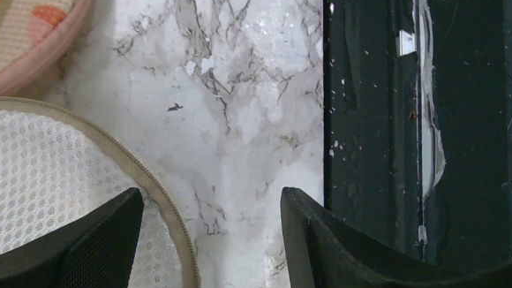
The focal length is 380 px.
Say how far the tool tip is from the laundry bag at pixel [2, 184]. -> 9.2 centimeters in a straight line.
